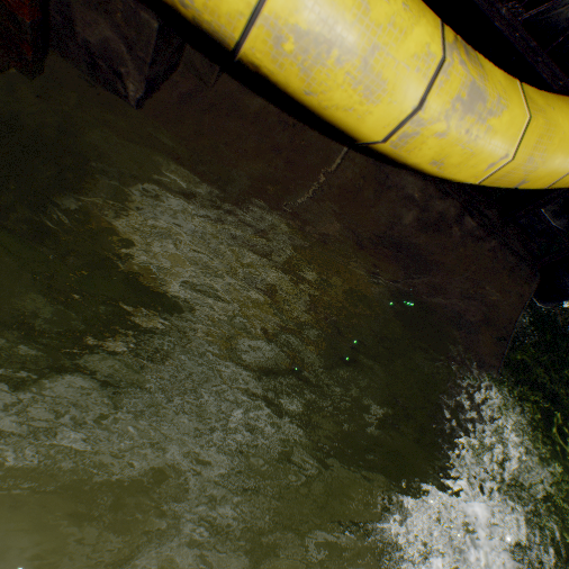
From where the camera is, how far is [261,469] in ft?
4.82

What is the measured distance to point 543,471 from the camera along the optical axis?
10.2 meters

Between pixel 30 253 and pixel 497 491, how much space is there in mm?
11032

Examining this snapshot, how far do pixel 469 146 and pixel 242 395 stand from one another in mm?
1265

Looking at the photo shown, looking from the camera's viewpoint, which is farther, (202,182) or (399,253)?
(399,253)

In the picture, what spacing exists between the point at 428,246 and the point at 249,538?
160cm

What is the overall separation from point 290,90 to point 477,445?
72.8 inches

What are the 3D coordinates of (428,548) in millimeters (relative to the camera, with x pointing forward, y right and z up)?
(6944, 2828, -5135)

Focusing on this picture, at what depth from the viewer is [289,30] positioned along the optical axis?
897 millimetres

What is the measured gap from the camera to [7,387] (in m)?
1.13

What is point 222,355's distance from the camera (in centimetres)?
144

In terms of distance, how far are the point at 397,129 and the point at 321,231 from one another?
708 millimetres

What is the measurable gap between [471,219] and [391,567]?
6.82m

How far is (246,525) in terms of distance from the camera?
4.49 feet

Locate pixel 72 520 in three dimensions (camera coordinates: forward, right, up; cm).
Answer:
(108, -60, -67)

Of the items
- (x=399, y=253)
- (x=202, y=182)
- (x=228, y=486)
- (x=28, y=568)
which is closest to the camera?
(x=28, y=568)

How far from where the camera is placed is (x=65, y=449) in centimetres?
113

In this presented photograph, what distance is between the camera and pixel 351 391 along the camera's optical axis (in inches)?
61.4

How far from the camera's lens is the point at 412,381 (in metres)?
1.74

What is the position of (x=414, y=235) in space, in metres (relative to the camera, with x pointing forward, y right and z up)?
(1.93, 0.71, 0.27)

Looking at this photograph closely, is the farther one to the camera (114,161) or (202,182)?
(202,182)

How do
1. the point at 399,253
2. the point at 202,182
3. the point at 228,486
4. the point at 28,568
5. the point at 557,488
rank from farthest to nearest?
the point at 557,488 > the point at 399,253 > the point at 202,182 > the point at 228,486 > the point at 28,568

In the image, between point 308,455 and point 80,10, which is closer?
point 80,10
